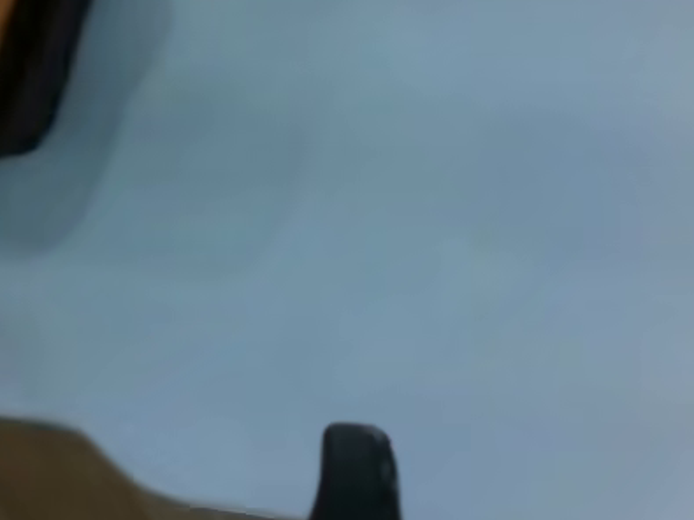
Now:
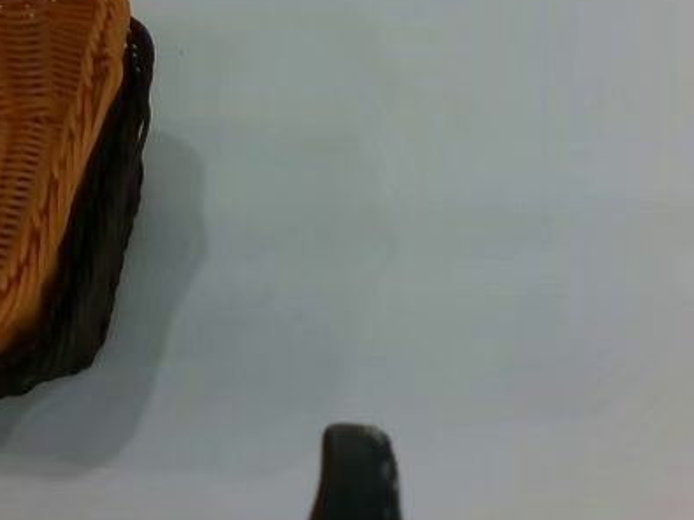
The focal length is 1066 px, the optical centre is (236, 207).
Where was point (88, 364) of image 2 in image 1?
[35, 144]
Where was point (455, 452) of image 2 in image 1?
[406, 266]
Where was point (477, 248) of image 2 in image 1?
[457, 55]
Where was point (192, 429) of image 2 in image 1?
[140, 221]
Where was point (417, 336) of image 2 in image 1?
[382, 144]
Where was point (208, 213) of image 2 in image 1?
out of view
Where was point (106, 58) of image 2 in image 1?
out of view
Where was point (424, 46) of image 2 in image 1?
out of view
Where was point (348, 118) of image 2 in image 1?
out of view
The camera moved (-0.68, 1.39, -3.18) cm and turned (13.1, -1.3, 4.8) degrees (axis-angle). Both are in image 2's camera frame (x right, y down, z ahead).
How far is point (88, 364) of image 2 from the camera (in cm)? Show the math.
Same point in image 1: (35, 144)
Lens distortion: small
Without the rotation = (35, 144) rotated by (-13.1, 1.3, -4.8) degrees = (63, 405)
Shift in y = 405 - 364 = 41 px
Pixels from centre = 405 - 207 = 198 px
Depth = (focal length * move down - pixels from centre * move ahead) / shift = (1066 * 1.39 - 198 * (-3.18)) / 41 = (1481.74 - (-629.64)) / 41 = 2111.38 / 41 = 51.5 cm
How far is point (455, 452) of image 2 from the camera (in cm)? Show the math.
Same point in image 1: (406, 266)
Lens distortion: small
Without the rotation = (406, 266) rotated by (-13.1, 1.3, -4.8) degrees = (453, 502)
Shift in y = 502 - 452 = 50 px
Pixels from centre = 502 - 207 = 295 px
Depth = (focal length * move down - pixels from centre * move ahead) / shift = (1066 * 1.39 - 295 * (-3.18)) / 50 = (1481.74 - (-938.1)) / 50 = 2419.84 / 50 = 48.4 cm
